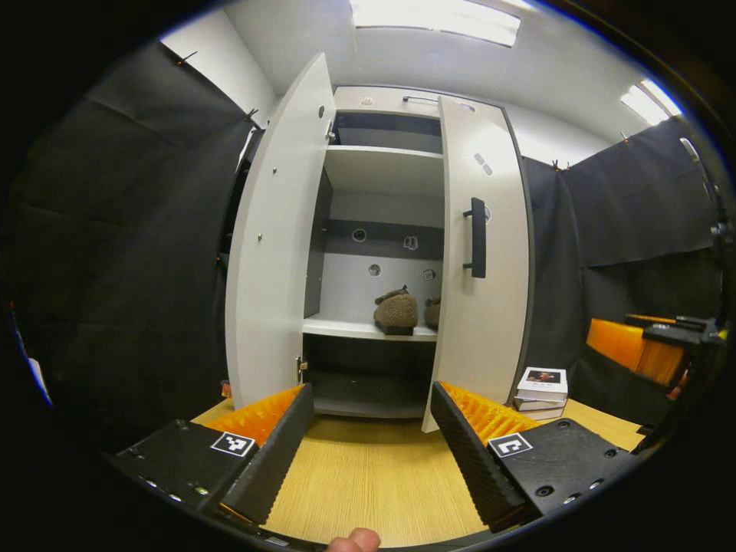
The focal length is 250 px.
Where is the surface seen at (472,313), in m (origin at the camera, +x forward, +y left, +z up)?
(0.344, -0.159, -0.064)

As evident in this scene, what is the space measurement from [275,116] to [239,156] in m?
0.98

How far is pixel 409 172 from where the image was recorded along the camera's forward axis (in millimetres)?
580

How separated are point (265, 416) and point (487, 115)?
31.29 inches

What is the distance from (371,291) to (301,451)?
0.55 metres

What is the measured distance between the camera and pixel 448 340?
0.32m

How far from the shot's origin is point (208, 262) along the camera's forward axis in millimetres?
837

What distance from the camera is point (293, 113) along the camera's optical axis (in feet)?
0.84

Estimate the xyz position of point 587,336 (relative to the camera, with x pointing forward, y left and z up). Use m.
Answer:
(0.887, -1.181, -0.368)

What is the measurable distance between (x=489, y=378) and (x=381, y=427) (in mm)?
345

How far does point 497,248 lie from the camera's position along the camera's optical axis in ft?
1.24

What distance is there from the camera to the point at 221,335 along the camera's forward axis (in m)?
0.89

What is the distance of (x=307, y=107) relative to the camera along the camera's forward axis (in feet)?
0.99

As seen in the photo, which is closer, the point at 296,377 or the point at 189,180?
the point at 296,377

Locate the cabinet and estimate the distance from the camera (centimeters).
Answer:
(384,165), 54.9 centimeters

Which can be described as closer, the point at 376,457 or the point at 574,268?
the point at 376,457

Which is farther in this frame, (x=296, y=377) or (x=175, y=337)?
(x=175, y=337)

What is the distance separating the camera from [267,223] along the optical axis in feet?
0.86
